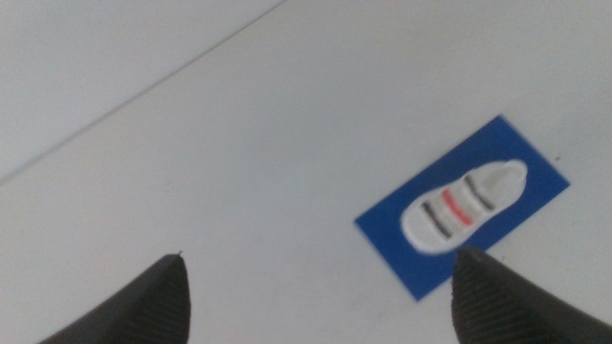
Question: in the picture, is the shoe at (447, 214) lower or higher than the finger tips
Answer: higher

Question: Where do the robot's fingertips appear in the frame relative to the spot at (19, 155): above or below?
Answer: below

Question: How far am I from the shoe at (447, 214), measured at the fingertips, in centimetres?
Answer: 32.7 centimetres

